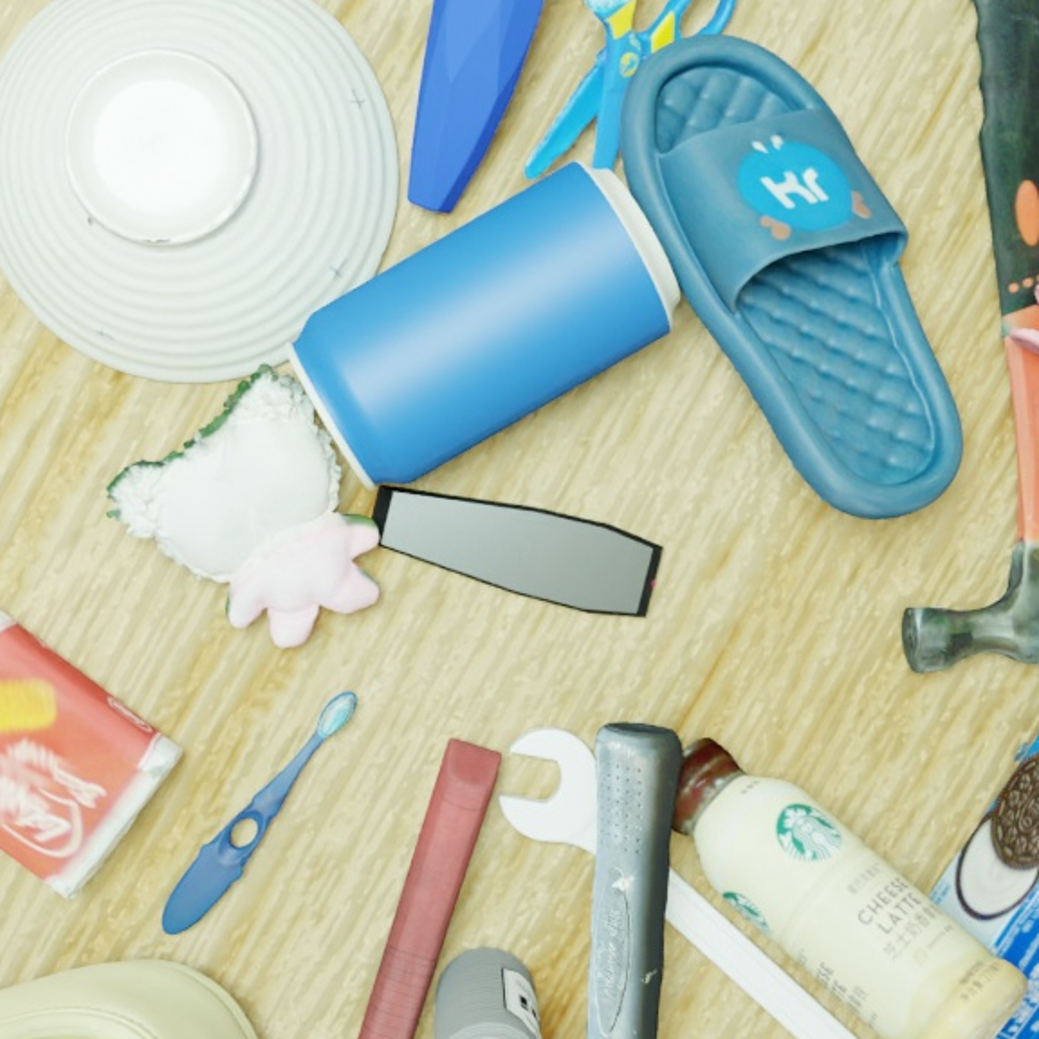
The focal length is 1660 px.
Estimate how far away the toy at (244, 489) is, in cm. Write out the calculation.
Edge pixels: (225, 406), (374, 604)
Real size ≈ 10.3 cm
Size in pixels = √((374 - 225)² + (604 - 406)²) = 248 px
Depth = focal length · real size / size in pixels = 1660 · 10.3 / 248 = 68.9 cm
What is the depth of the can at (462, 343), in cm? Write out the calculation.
Edge pixels: (325, 422), (652, 230)
Real size ≈ 15.2 cm
Size in pixels = √((652 - 325)² + (422 - 230)²) = 379 px
Depth = focal length · real size / size in pixels = 1660 · 15.2 / 379 = 66.6 cm
